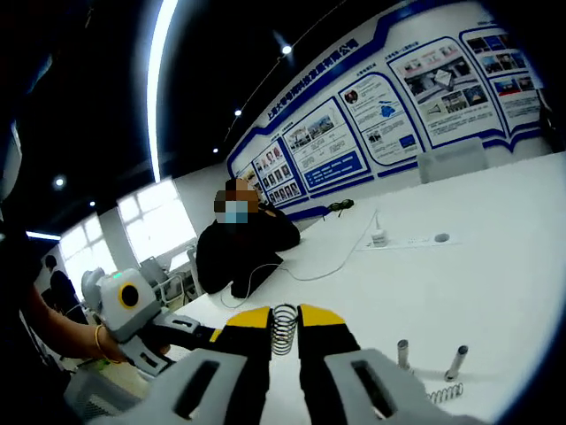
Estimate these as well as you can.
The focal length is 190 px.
A string stretched from the spot at pixel <202, 215> to the spot at pixel <338, 180> would measure 3.50 m.
The spot at pixel <330, 138> and the spot at pixel <335, 205> are 1.63 m apart.
The distance between the lens and the spot at pixel <202, 215> is 4.44 m.
The depth of the spot at pixel <330, 138> is 2.32 m.
As the crow flies, the spot at pixel <271, 193> to the spot at pixel <271, 73> is 2.35 m.
From where the picture was taken, the spot at pixel <338, 180> is about 2.55 m away.
The spot at pixel <271, 193> appears at a camera distance of 3.84 m.
